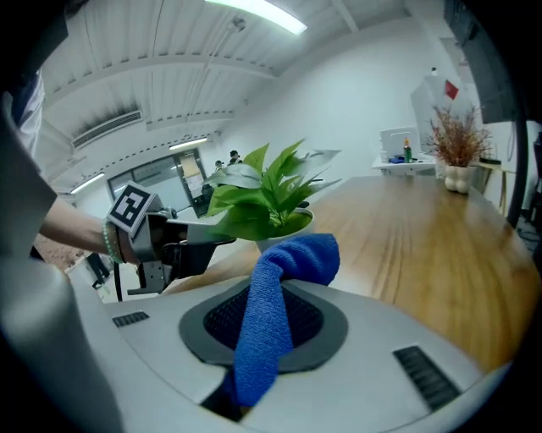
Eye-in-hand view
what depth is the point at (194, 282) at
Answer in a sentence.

The z-distance from the camera to the point at (194, 282) is 23.0 centimetres.

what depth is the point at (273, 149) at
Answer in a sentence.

The z-distance from the camera to the point at (273, 149) is 253.8 centimetres.

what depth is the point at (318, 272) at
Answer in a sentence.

The z-distance from the camera to the point at (318, 272) is 10.2 centimetres.

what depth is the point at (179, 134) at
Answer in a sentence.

The z-distance from the camera to the point at (179, 134) is 290.4 centimetres.

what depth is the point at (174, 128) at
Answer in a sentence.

The z-distance from the camera to the point at (174, 128) is 249.9 centimetres.

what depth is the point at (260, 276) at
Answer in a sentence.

The z-distance from the camera to the point at (260, 276) is 9.0 centimetres.

